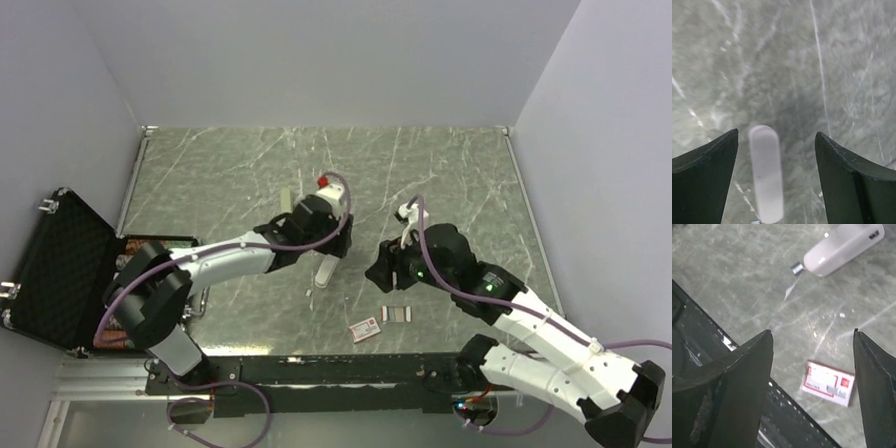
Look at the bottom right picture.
**The stapler at pixel x=842, y=249, relative to the gripper: left side or right side?**
right

**For alignment with the small red-and-white box at pixel x=829, y=383, what lateral step should the arm take?**
right: 0.015 metres

**How deep is the stapler at pixel x=842, y=249 relative to the fingertips, in the gripper's pointing direction?**
0.158 metres

**How far does the hand need to go straight ahead to be even with the small red-and-white box at pixel x=829, y=383?**
0.044 metres

